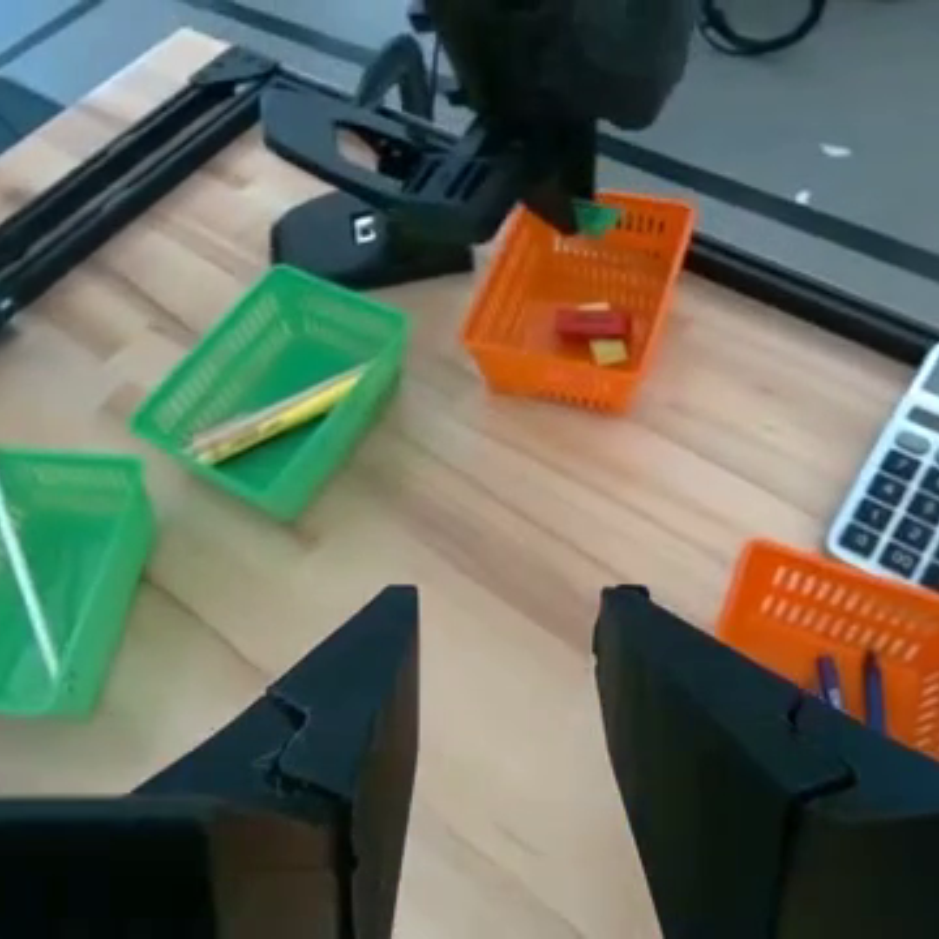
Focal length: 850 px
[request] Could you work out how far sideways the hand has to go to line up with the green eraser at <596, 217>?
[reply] 3.2 in right
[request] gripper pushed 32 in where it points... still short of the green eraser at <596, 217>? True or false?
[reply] False
